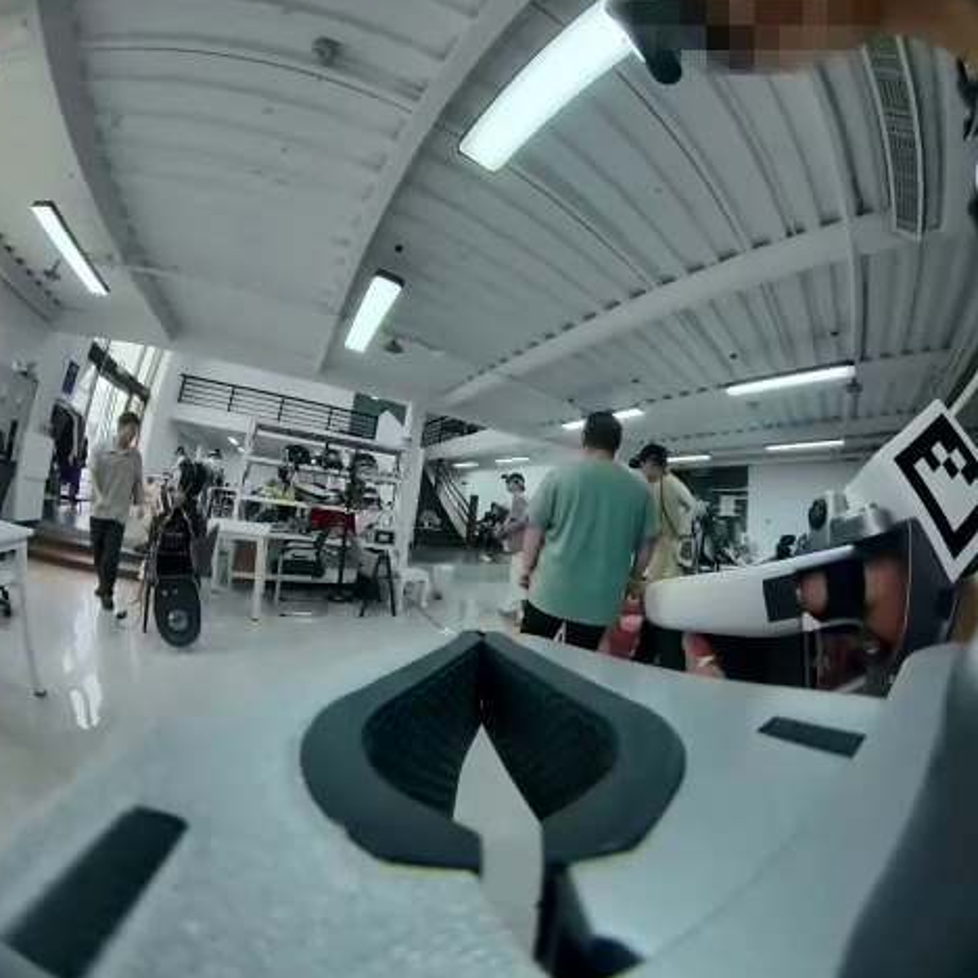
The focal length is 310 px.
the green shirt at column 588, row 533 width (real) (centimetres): 51
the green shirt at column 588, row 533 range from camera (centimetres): 134
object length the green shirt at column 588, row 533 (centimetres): 76
